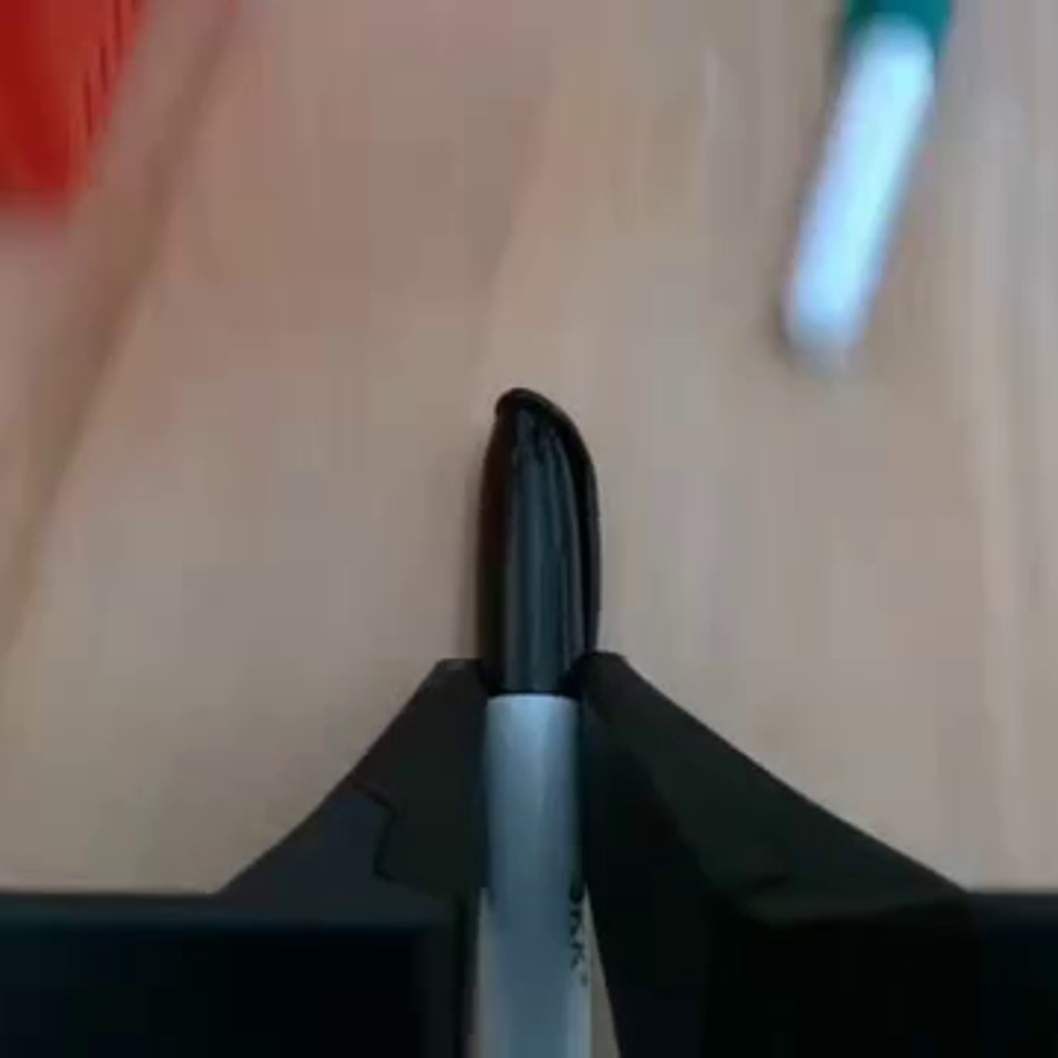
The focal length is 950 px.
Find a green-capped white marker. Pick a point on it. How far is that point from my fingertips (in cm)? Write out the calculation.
Where the fingertips would meet: at (514, 694), depth ≈ 10.9 cm
Green-capped white marker: at (897, 92), depth ≈ 11.9 cm
Forward = object depth - fingertip depth = 11.9 - 10.9 = 1.0 cm
Right of the fingertips ≈ 5.0 cm
Down from the fingertips ≈ -7.4 cm
Total distance = √(forward² + right² + down²) = √(1.0² + 5.0² + (-7.4)²) = 9.0 cm
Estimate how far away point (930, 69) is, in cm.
12.2
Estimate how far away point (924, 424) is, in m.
0.113
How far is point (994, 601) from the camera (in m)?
0.108
